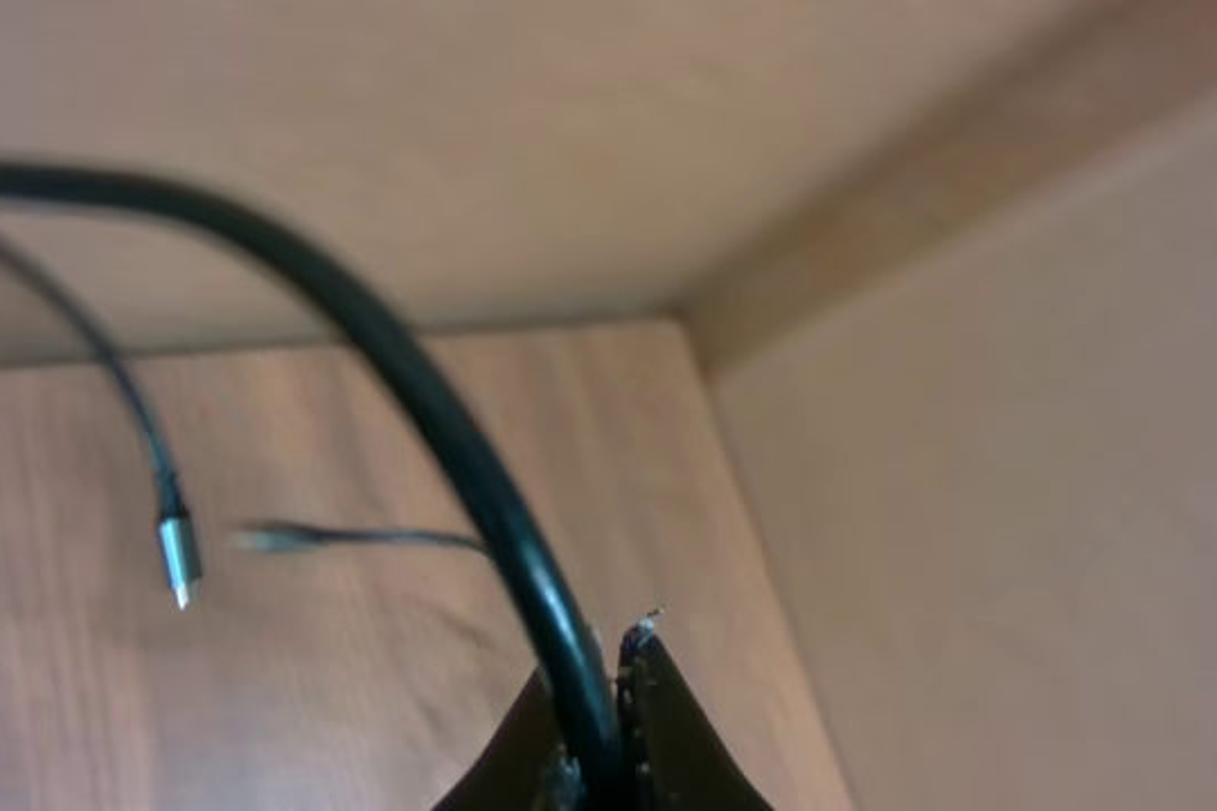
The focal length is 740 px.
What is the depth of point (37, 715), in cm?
28.1
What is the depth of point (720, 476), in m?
0.525
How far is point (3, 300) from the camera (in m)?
0.298
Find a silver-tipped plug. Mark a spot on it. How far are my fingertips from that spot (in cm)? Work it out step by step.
Where the fingertips would meet: at (612, 666), depth ≈ 9.5 cm
Silver-tipped plug: at (174, 528), depth ≈ 32.7 cm
Forward = object depth - fingertip depth = 32.7 - 9.5 = 23.2 cm
Right of the fingertips ≈ -19.9 cm
Down from the fingertips ≈ 2.1 cm
Total distance = √(forward² + right² + down²) = √(23.2² + (-19.9)² + 2.1²) = 30.6 cm
